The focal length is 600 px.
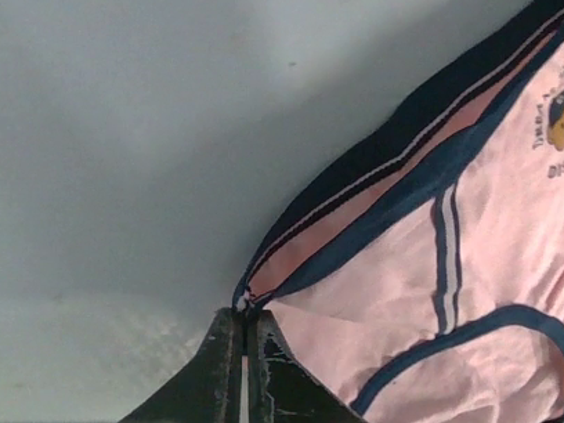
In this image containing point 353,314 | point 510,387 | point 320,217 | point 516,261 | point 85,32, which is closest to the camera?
point 85,32

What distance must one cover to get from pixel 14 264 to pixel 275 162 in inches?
2.54

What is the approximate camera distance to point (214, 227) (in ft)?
0.477

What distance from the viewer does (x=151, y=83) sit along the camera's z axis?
0.123 m

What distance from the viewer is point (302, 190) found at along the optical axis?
15.6 centimetres

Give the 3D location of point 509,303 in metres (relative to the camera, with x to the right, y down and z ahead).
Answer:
(0.083, 0.034, 0.221)

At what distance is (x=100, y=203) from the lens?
4.99 inches

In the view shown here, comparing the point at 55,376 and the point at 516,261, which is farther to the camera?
the point at 516,261

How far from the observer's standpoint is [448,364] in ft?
0.698

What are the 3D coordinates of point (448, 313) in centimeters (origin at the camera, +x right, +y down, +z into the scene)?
(5.6, 3.5, 20.2)

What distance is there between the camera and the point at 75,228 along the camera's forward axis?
0.126 metres

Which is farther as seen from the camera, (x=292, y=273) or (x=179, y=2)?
(x=292, y=273)

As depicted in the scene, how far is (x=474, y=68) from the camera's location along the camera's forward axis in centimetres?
16.8

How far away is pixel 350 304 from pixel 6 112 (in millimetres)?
110

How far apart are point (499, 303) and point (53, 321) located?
6.14 inches

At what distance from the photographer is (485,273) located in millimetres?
206

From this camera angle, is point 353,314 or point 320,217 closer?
point 320,217

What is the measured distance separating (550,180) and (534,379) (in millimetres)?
94

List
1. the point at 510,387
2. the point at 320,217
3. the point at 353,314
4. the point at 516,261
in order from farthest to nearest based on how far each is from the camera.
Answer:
the point at 510,387
the point at 516,261
the point at 353,314
the point at 320,217

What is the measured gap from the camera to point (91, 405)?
147 millimetres

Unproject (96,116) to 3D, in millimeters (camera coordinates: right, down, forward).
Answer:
(-37, -19, 119)

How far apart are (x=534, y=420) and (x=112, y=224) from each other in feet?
0.705

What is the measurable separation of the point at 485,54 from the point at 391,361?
99 mm
